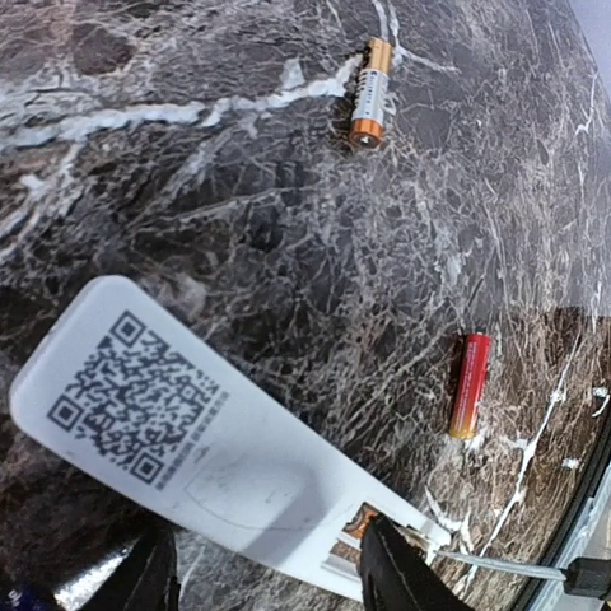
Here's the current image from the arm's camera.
Q: Going to the red battery at x=476, y=357 and then back again, does the gripper move leftward first, in the camera's view?
A: no
Q: Suppose the image were accidentally flipped left-to-right. On which side of centre would the red battery at x=476, y=357 then be, right or left?
A: left
